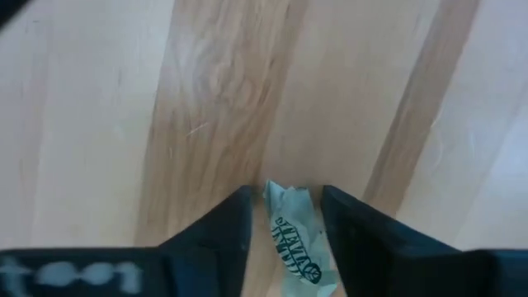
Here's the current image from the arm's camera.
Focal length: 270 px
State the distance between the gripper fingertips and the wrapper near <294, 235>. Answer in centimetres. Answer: 1.8 cm
